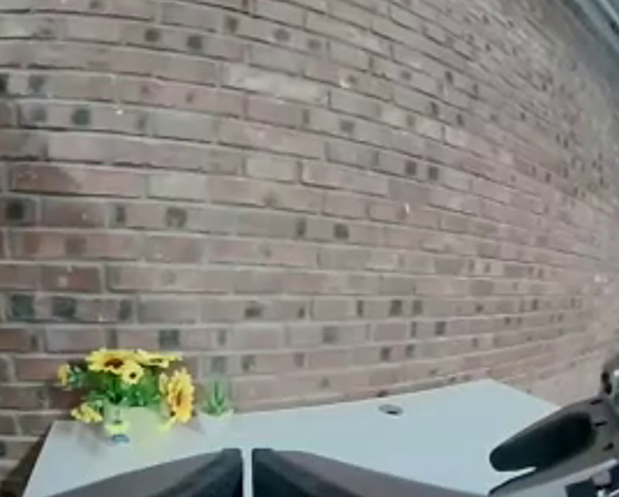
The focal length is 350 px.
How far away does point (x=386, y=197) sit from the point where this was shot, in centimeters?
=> 83.8 cm
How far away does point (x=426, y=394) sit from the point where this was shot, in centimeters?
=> 89.7 cm
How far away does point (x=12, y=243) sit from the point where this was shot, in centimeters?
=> 46.4 cm
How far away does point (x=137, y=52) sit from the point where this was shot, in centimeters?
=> 55.8 cm
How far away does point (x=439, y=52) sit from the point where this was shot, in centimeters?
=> 92.8 cm
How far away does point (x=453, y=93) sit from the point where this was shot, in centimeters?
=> 95.3 cm
